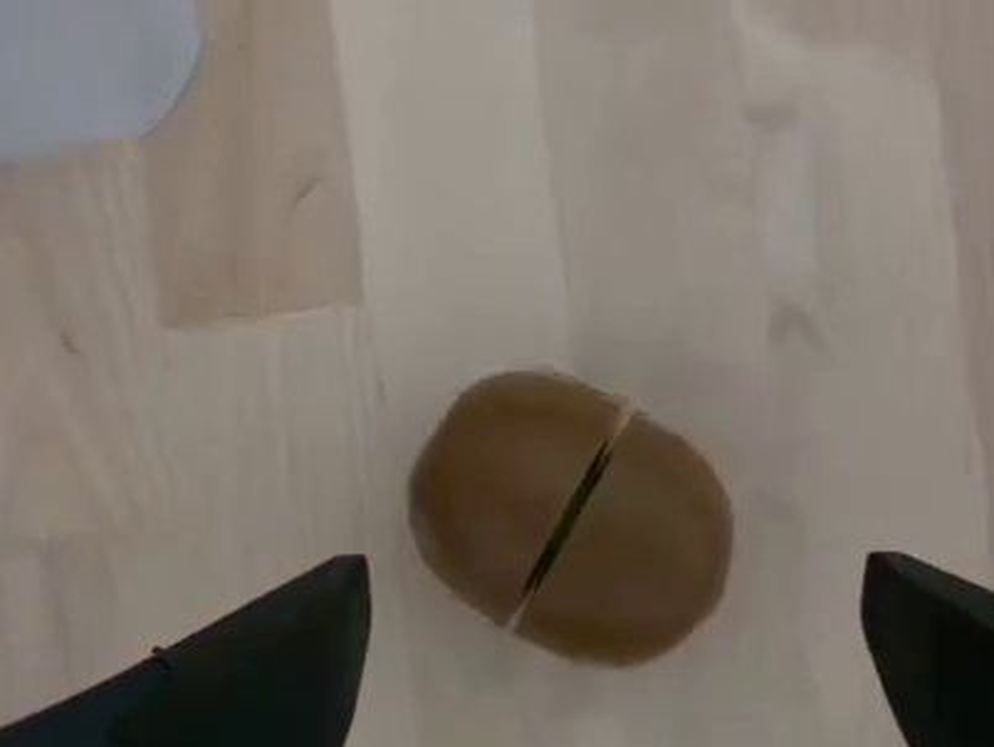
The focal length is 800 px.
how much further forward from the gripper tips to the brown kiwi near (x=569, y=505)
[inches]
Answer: 1.6 in
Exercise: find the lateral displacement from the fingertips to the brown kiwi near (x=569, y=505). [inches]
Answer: 0.2 in left
